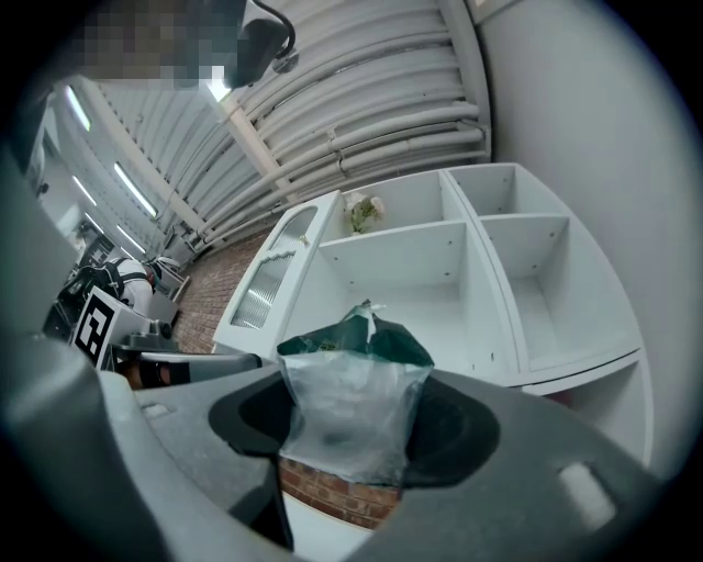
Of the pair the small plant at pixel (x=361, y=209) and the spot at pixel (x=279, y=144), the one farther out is the spot at pixel (x=279, y=144).
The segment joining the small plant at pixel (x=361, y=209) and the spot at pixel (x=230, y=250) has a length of 7.8 ft.
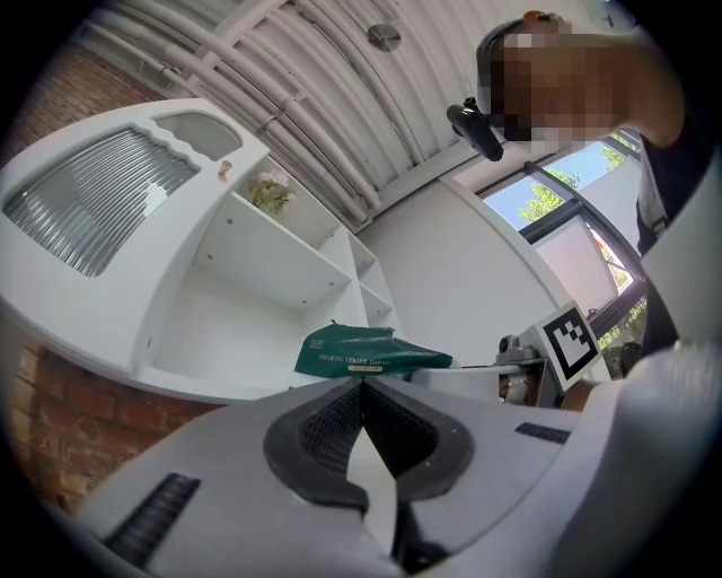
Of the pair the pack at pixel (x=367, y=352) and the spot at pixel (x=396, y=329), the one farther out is the spot at pixel (x=396, y=329).
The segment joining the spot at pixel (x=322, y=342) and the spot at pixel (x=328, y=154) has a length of 4.3 ft.
